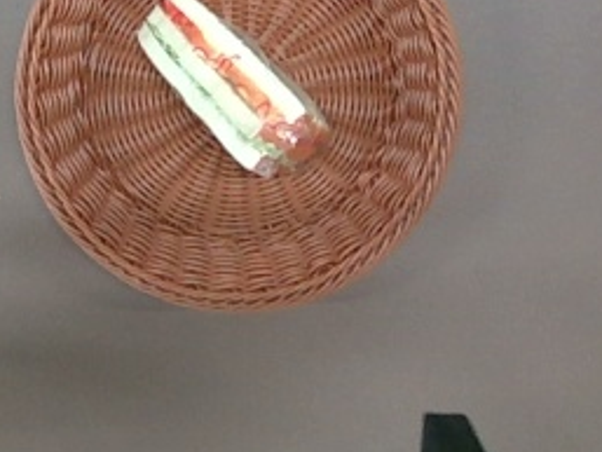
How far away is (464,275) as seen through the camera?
66.7cm

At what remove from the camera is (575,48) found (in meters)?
0.63

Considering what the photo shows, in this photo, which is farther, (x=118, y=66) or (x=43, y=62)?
(x=118, y=66)

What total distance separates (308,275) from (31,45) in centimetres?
22.7

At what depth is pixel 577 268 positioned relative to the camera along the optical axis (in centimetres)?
67.3

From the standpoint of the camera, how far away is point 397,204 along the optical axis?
1.945 ft

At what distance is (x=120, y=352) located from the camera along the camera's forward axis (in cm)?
65.3

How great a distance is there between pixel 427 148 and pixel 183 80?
6.29 inches

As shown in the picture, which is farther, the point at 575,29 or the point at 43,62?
the point at 575,29

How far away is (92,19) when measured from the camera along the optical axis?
56.4cm

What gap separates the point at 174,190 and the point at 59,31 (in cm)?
13.4

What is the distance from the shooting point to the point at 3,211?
2.038 feet

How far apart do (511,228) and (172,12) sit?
0.938 ft

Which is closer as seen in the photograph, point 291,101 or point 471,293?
point 291,101

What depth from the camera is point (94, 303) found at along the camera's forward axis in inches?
25.30

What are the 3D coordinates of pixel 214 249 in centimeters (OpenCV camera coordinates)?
(-5.9, 1.5, 61.4)

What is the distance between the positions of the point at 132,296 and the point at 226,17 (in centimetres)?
20.7

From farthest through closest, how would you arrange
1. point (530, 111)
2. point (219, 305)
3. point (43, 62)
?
1. point (530, 111)
2. point (219, 305)
3. point (43, 62)

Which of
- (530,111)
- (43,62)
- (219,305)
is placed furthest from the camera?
(530,111)

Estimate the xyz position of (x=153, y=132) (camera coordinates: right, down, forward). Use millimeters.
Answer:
(-100, -64, 605)

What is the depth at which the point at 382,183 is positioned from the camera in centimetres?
60.4

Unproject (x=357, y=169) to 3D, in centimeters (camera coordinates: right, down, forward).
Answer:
(3.7, -3.9, 61.4)
